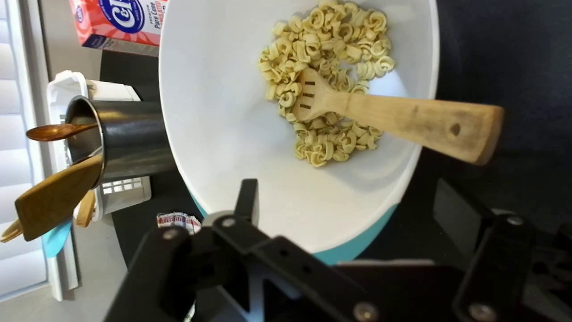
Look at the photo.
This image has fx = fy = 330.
Query: Looking at this photo, what's the depth of the pasta seen at (x=326, y=46)? A rough figure will do.
Result: 37 centimetres
Query: How far back from the lens is the spoon seen at (x=402, y=115)? A rough figure will do.
Result: 19 centimetres
Query: Please tell me the depth of the spot at (x=146, y=136) as seen from the camera. A rough figure will do.
Result: 52 centimetres
Query: distance camera the spot at (x=165, y=25)
A rough figure will do.
Result: 33 centimetres
